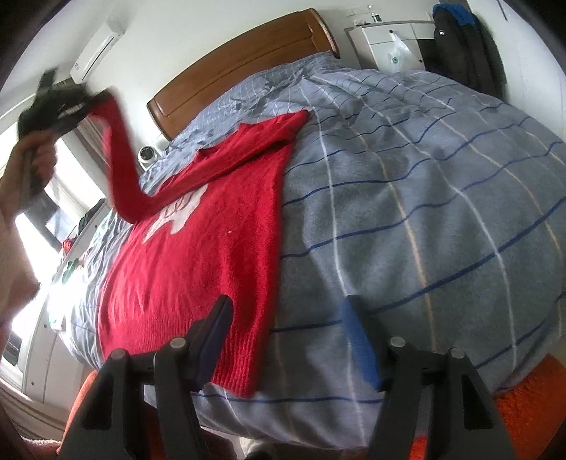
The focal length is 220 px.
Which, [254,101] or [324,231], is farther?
[254,101]

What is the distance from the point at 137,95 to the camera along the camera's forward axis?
134.6 cm

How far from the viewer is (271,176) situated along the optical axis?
0.207 m

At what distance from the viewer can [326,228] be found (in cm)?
14.5

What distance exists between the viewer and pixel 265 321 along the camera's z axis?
131 millimetres

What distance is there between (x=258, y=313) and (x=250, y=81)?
154.2cm

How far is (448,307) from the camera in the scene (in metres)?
0.083

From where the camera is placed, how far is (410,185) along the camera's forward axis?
13.0cm

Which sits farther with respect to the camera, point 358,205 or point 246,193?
point 246,193

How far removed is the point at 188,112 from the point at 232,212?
187.8cm

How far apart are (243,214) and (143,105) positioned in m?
2.267

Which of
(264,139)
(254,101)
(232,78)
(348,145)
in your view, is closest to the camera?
(348,145)

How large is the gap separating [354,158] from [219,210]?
0.144 m

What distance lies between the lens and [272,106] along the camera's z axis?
54.6 cm

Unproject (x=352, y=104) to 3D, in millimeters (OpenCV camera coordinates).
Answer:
(104, -220, 290)

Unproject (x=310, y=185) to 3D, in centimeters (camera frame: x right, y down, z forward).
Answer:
(1.8, -4.7, 18.0)

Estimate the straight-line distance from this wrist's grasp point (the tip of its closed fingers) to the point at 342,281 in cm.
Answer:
3.4

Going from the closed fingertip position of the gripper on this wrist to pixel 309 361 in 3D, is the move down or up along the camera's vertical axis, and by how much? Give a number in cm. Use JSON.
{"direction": "down", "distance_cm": 3.4}

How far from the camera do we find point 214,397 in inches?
5.15

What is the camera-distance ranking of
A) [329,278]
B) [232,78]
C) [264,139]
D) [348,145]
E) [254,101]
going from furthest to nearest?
[232,78] → [254,101] → [264,139] → [348,145] → [329,278]

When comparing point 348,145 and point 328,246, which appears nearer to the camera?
point 328,246

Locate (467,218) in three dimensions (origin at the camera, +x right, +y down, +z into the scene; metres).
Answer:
(0.107, -0.013, 0.096)

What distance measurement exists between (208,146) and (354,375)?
573 millimetres

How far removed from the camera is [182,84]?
1.325 metres

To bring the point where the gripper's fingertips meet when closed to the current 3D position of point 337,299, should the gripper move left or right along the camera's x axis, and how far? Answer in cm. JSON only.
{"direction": "right", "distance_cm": 2.6}

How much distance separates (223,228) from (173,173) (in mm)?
472

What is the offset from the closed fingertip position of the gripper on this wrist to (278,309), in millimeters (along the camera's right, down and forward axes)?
(-7, 7, 5)
